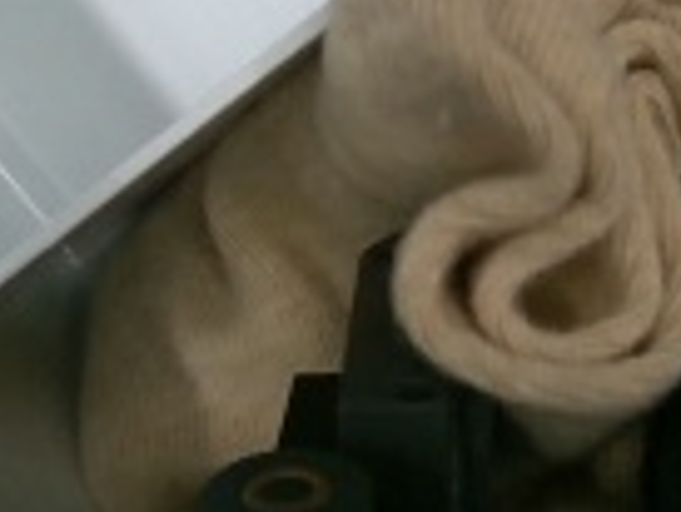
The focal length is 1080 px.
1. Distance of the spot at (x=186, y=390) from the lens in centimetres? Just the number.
9.2
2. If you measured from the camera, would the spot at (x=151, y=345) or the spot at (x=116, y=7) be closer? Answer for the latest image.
spot at (x=151, y=345)
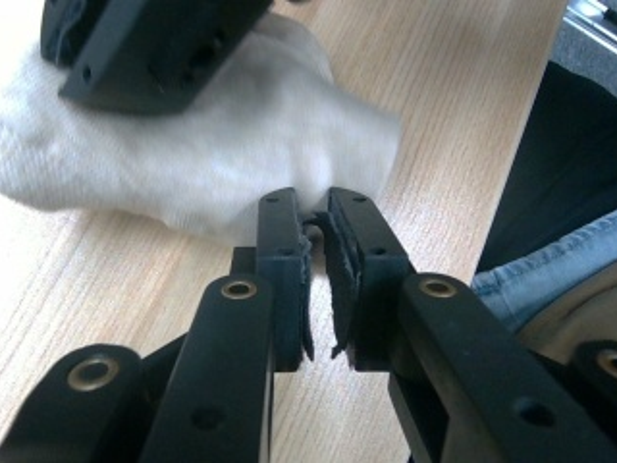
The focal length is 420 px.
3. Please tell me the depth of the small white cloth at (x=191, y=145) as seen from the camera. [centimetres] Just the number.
8.3
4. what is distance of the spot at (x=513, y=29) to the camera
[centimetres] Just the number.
15.4
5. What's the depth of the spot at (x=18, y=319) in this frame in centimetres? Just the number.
10.2
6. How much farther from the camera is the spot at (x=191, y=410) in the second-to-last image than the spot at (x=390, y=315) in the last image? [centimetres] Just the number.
2.3
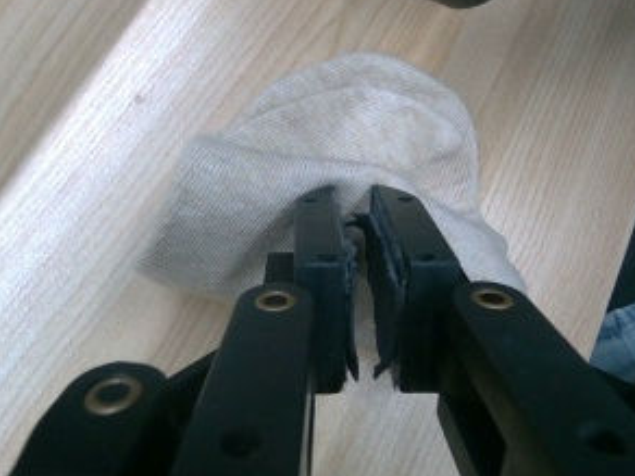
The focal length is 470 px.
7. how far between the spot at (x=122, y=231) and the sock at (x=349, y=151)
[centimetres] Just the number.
6.9
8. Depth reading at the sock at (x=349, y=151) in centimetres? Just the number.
11.0
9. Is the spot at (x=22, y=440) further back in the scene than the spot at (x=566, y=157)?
no
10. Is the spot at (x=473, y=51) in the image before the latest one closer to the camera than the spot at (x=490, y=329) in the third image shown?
no
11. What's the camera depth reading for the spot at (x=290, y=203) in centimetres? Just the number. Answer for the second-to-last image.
8.3
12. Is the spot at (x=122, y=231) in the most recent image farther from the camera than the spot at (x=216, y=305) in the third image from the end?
yes
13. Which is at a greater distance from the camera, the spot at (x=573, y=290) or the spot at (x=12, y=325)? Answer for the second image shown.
spot at (x=573, y=290)
